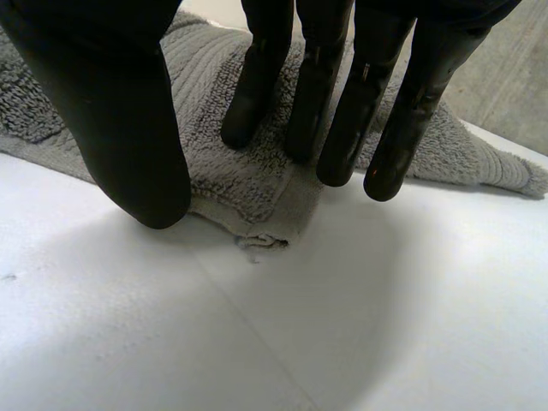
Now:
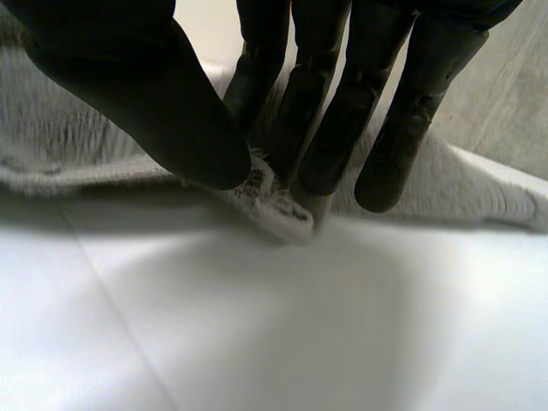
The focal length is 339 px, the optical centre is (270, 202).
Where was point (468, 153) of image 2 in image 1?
[475, 127]
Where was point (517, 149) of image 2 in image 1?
[523, 125]
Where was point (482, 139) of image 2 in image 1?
[490, 114]
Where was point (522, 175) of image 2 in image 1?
[525, 151]
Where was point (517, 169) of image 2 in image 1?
[521, 144]
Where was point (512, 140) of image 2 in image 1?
[519, 116]
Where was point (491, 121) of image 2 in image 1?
[501, 96]
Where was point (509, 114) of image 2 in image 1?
[519, 89]
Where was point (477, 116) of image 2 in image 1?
[487, 90]
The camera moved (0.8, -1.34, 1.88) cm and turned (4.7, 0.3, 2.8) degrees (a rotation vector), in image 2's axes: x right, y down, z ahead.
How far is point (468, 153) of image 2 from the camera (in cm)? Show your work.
Match in image 1: (475, 127)
Lens distortion: small
With the camera's turn undone = (475, 127) rotated by (-4.7, -0.3, -2.8) degrees = (466, 146)
Parallax in y = 146 - 153 = -7 px, too small to triangulate
Depth ≈ 50.1 cm
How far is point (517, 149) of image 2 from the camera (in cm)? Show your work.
Match in image 1: (523, 125)
Lens distortion: small
With the camera's turn undone = (523, 125) rotated by (-4.7, -0.3, -2.8) degrees = (513, 142)
Parallax in y = 142 - 149 = -7 px, too small to triangulate
Depth ≈ 46.7 cm
